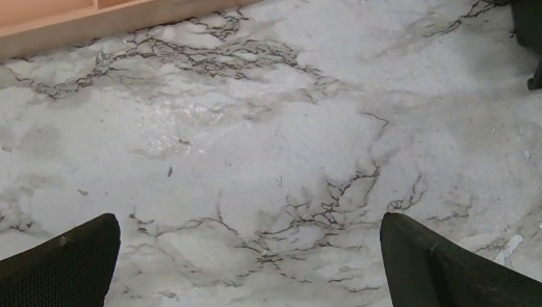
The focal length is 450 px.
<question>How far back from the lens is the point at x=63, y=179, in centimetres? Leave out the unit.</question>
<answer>27.1</answer>
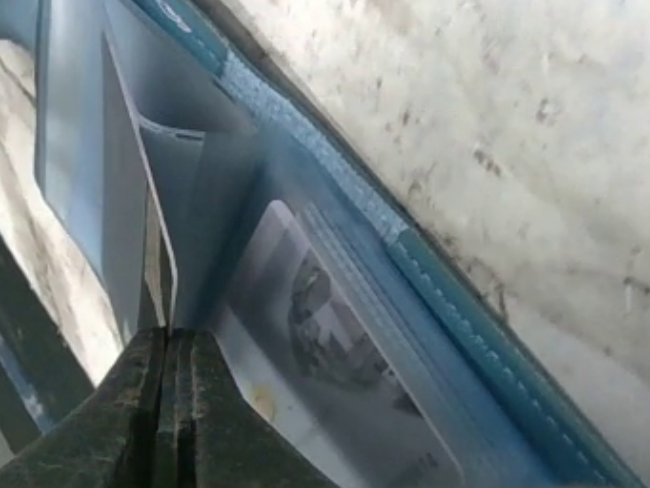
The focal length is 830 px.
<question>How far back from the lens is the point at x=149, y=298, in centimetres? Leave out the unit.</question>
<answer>17.0</answer>
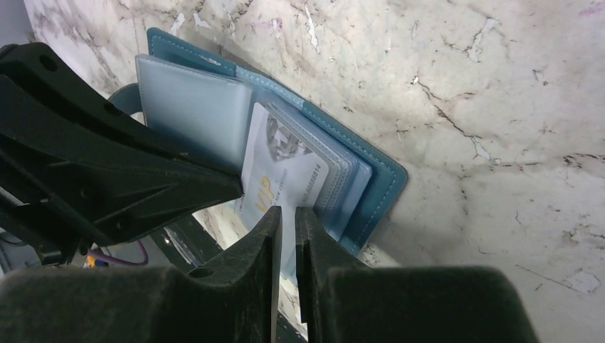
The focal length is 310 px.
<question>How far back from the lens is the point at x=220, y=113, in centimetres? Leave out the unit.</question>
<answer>17.0</answer>
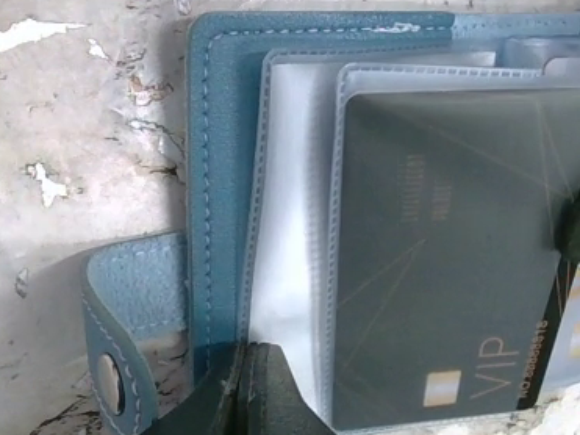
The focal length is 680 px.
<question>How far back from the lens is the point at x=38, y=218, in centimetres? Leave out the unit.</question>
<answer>12.3</answer>
